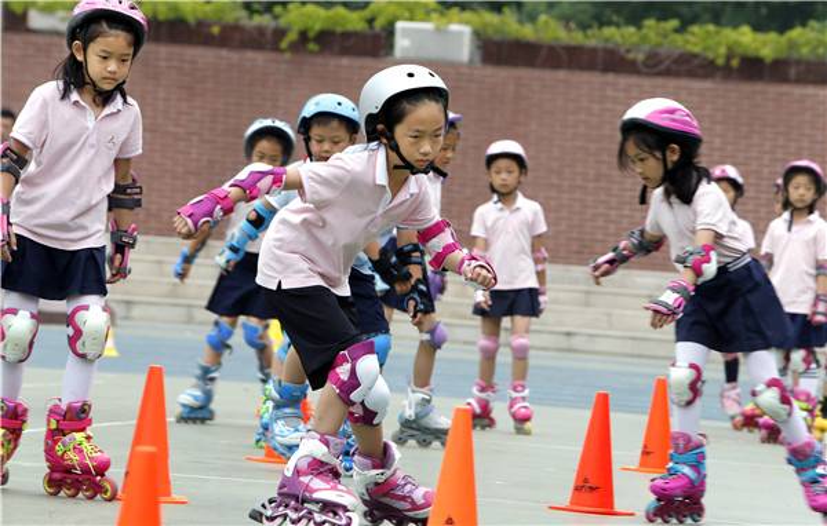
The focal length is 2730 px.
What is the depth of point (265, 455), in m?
14.91
